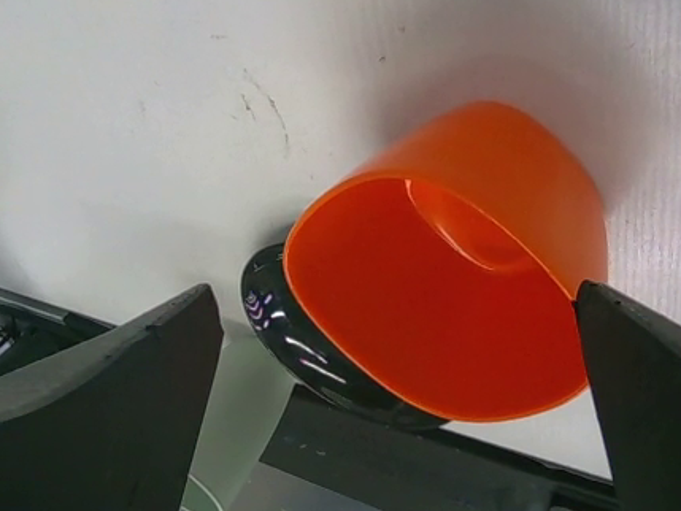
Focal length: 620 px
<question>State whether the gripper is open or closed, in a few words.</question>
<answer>It is open.</answer>
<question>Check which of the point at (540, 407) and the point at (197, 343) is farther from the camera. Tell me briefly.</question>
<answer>The point at (540, 407) is deeper.</answer>
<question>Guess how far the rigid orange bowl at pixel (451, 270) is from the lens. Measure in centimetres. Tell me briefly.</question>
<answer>28.4 cm or so.</answer>
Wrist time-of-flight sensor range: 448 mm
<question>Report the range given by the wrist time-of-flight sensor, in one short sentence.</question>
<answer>The wrist time-of-flight sensor reads 448 mm.</answer>
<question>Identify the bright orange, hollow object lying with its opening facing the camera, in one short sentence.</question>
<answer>It is an orange cup.</answer>
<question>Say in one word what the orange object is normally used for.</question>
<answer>Drinking</answer>
